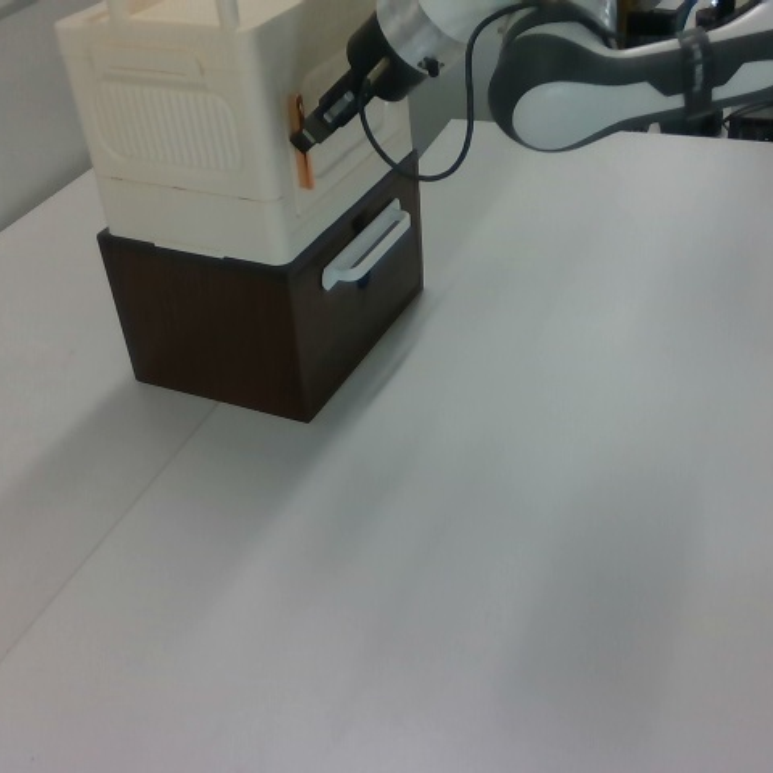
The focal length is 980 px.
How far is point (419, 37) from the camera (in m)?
0.85
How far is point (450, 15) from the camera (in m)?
0.83
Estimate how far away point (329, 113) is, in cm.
92.1
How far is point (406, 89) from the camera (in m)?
0.92
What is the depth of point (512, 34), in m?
0.82
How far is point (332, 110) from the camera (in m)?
0.92
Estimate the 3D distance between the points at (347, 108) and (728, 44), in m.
0.35
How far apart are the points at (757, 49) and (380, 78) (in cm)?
32.8
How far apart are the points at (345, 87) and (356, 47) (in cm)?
3.8
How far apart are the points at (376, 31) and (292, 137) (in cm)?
17.0
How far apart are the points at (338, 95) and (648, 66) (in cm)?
29.8
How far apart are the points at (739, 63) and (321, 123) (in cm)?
37.8
